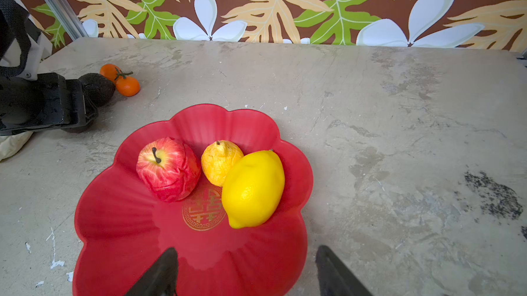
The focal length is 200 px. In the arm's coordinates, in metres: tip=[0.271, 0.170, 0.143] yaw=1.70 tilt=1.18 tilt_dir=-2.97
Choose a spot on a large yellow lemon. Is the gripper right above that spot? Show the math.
Large yellow lemon: at (254, 184)
Where the gripper would land: (255, 288)
Error right in the picture ~ 0.004 m
Error up in the picture ~ 0.078 m
Picture right, in the arm's axes = (cos(yaw), sin(yaw)) = (cos(1.70), sin(1.70)) = (-0.129, 0.992)
Picture up, in the arm's axes = (-sin(yaw), cos(yaw)) = (-0.992, -0.129)
Move = error right * picture right + error up * picture up = 0.004 * (-0.129, 0.992) + 0.078 * (-0.992, -0.129) = (-0.078, -0.006) m
Target = tip + move = (0.271, 0.170) + (-0.078, -0.006) = (0.193, 0.164) m
Distance to move = sqrt((-0.078)**2 + (-0.006)**2) = 0.078 m
Lined up (within 0.02 m)? 0.078 >= 0.02, so no
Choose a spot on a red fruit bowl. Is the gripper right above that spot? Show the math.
Red fruit bowl: at (240, 268)
Where the gripper would land: (255, 288)
Error right in the picture ~ -0.015 m
Error up in the picture ~ 0.019 m
Picture right, in the arm's axes = (cos(yaw), sin(yaw)) = (cos(1.70), sin(1.70)) = (-0.129, 0.992)
Picture up, in the arm's axes = (-sin(yaw), cos(yaw)) = (-0.992, -0.129)
Move = error right * picture right + error up * picture up = -0.015 * (-0.129, 0.992) + 0.019 * (-0.992, -0.129) = (-0.017, -0.017) m
Target = tip + move = (0.271, 0.170) + (-0.017, -0.017) = (0.254, 0.153) m
Distance to move = sqrt((-0.017)**2 + (-0.017)**2) = 0.024 m
Lined up (within 0.02 m)? 0.024 >= 0.02, so no
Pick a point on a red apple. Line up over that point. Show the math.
Red apple: at (168, 165)
Where the gripper would land: (255, 288)
Error right in the picture ~ -0.089 m
Error up in the picture ~ 0.104 m
Picture right, in the arm's axes = (cos(yaw), sin(yaw)) = (cos(1.70), sin(1.70)) = (-0.129, 0.992)
Picture up, in the arm's axes = (-sin(yaw), cos(yaw)) = (-0.992, -0.129)
Move = error right * picture right + error up * picture up = -0.089 * (-0.129, 0.992) + 0.104 * (-0.992, -0.129) = (-0.092, -0.102) m
Target = tip + move = (0.271, 0.170) + (-0.092, -0.102) = (0.179, 0.068) m
Distance to move = sqrt((-0.092)**2 + (-0.102)**2) = 0.137 m
Lined up already (within 0.02 m)? 0.137 >= 0.02, so no
